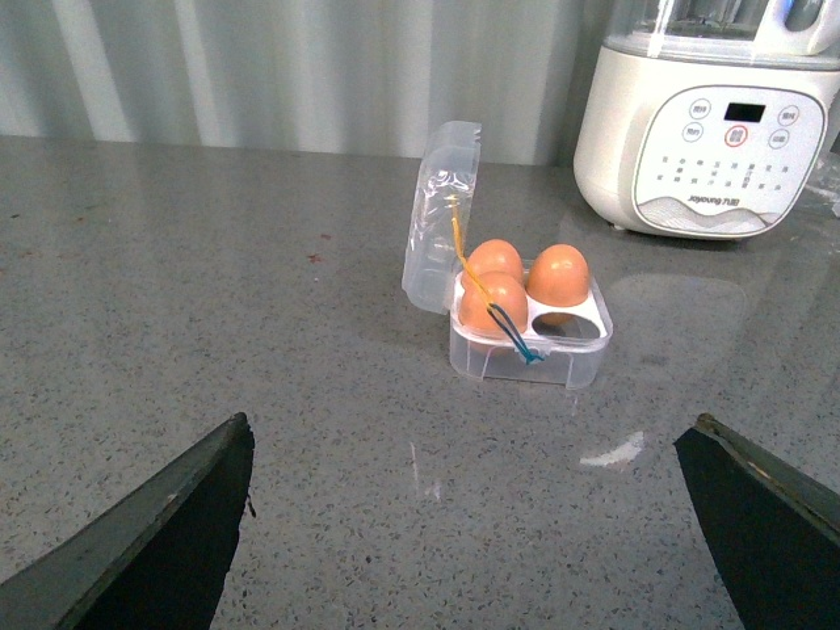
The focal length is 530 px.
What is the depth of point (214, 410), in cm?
29.7
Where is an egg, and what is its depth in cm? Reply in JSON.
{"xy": [505, 292], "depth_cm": 31.4}
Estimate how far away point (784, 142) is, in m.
0.453
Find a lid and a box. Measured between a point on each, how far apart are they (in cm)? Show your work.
Lid: at (436, 252), depth ≈ 32.2 cm
Box: at (570, 348), depth ≈ 31.3 cm
Gap across the image ≈ 9.9 cm
Depth gap = 32.2 − 31.3 = 0.9 cm
Distance = √(gap across the image² + depth gap²) = √(9.9² + 0.9²) = 9.9 cm
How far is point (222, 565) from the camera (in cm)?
8.8
